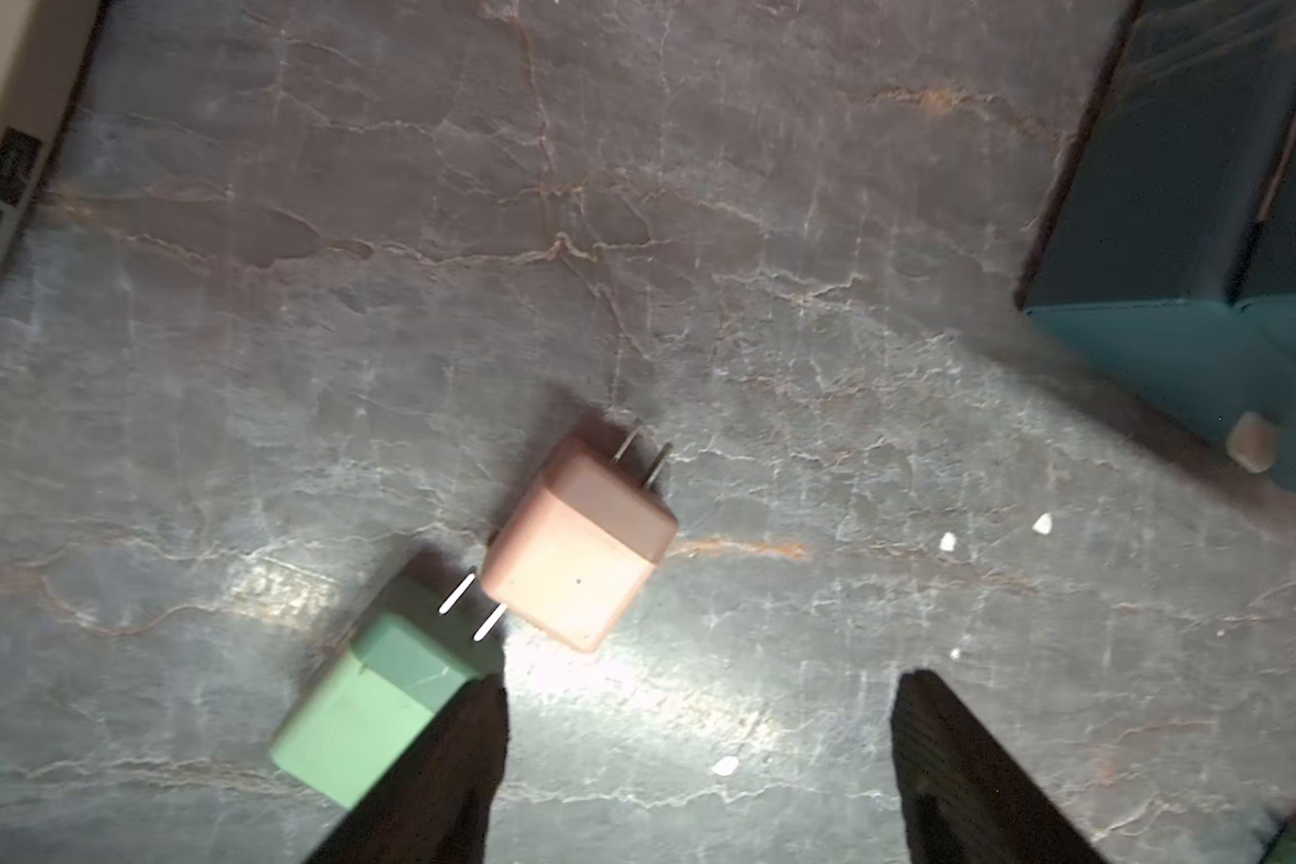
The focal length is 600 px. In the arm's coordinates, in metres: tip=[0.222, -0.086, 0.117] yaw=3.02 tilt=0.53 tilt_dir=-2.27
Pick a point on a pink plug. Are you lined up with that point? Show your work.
Pink plug: pixel (583, 555)
Spot straight below the gripper: (613, 540)
Offset right in the image ≈ -0.009 m
Offset up in the image ≈ -0.003 m
Image right, in the arm's axes = (cos(yaw), sin(yaw)) = (cos(3.02), sin(3.02)) = (-0.993, 0.121)
Image up, in the arm's axes = (-sin(yaw), cos(yaw)) = (-0.121, -0.993)
Move = offset right × image right + offset up × image up = -0.009 × (-0.993, 0.121) + (-0.003) × (-0.121, -0.993) = (0.009, 0.002) m
Goal = tip + move = (0.222, -0.086) + (0.009, 0.002) = (0.231, -0.084) m
Length of the move = √(0.009² + 0.002²) = 0.009 m
Lined up (within 0.02 m)? 0.009 < 0.02, so yes
